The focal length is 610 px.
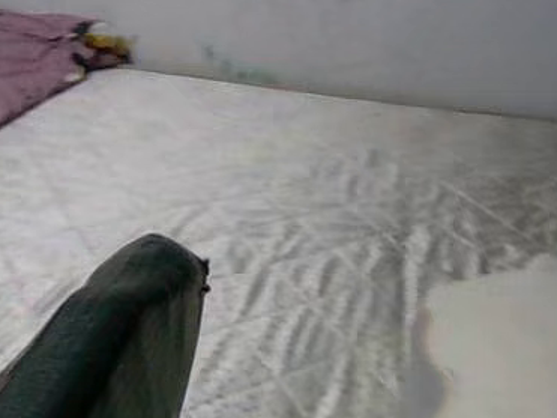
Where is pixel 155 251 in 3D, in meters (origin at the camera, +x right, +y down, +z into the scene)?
(-0.018, 0.006, 0.094)

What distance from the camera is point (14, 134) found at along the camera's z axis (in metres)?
1.164

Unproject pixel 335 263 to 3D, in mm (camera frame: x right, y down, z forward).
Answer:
(77, 74, 817)

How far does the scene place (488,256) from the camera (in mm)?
828

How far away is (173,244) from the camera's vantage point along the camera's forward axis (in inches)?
3.89

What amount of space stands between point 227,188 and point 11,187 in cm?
32.4

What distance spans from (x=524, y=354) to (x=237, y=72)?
110.8cm

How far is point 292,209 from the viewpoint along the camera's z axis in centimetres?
93.7

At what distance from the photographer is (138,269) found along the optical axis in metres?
0.086

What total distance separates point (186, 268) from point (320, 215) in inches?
32.78

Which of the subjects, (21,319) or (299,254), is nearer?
(21,319)

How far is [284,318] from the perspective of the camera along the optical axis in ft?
2.373

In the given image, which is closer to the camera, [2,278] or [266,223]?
[2,278]

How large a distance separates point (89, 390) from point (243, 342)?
638 mm

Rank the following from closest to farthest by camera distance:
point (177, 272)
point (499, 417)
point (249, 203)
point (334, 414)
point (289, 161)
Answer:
1. point (177, 272)
2. point (499, 417)
3. point (334, 414)
4. point (249, 203)
5. point (289, 161)

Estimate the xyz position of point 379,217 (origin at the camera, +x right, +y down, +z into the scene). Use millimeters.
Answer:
(153, 13, 919)

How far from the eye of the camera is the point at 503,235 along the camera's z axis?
872 mm

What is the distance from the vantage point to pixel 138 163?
1.071 meters

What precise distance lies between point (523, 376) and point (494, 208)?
0.553 meters

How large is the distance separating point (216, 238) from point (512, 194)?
48.5 cm

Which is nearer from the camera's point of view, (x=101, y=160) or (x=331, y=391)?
(x=331, y=391)

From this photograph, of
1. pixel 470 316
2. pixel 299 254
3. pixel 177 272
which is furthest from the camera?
pixel 299 254

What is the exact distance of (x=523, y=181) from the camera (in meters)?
1.018
